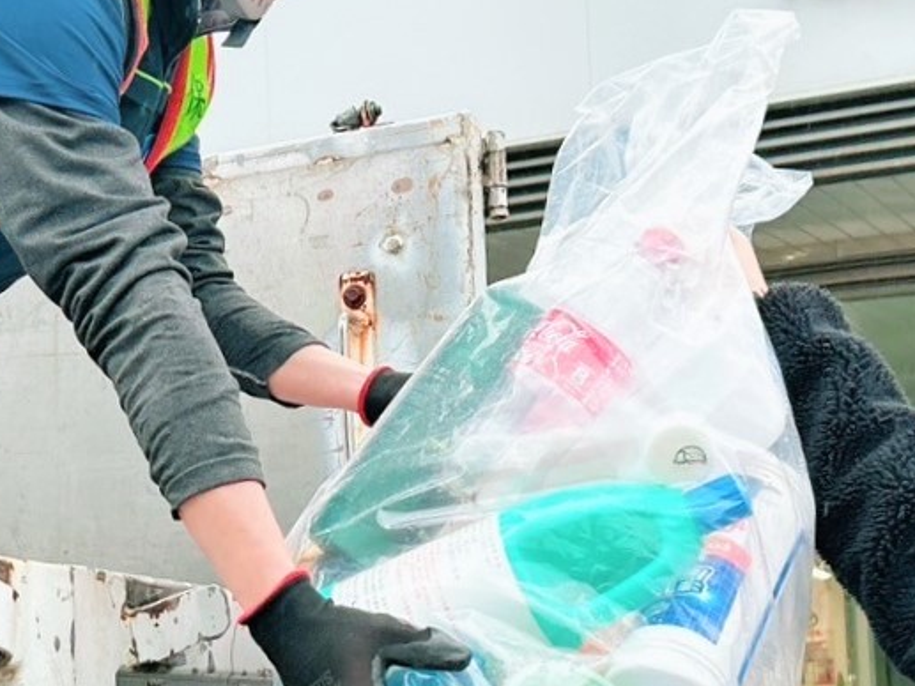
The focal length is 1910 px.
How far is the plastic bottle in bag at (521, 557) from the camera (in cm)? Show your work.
Edge pixels: (338, 595), (703, 528)
Physical size ≈ 28.6 cm
Size in pixels = √((703 − 338)² + (595 − 528)²) = 371 px
Depth = focal length × physical size / size in pixels = 1910 × 28.6 / 371 = 147.2 cm
